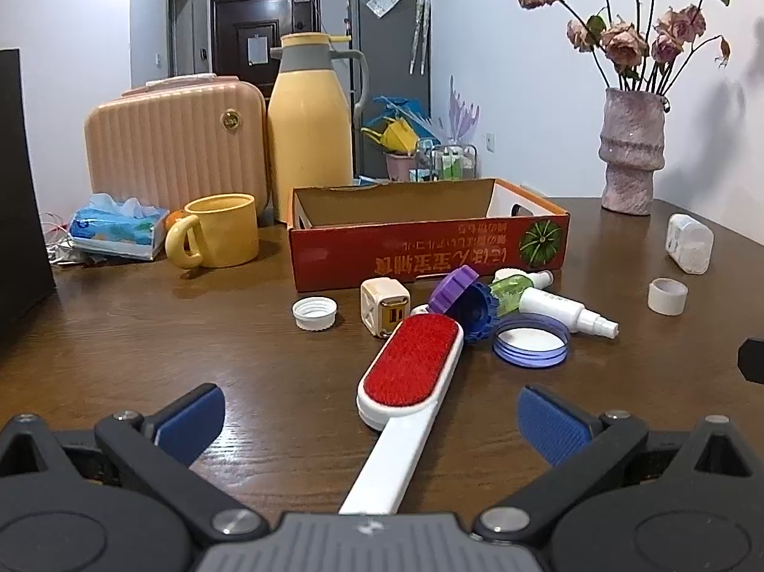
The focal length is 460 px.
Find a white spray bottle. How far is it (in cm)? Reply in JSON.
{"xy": [566, 309], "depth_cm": 39.4}
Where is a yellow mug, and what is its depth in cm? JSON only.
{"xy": [218, 238], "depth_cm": 56.0}
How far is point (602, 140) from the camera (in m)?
0.798
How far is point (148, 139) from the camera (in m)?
0.649
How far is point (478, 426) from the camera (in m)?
0.292
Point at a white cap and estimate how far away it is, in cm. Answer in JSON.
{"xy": [314, 312], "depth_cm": 43.0}
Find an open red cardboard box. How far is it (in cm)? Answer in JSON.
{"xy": [430, 249], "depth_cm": 50.0}
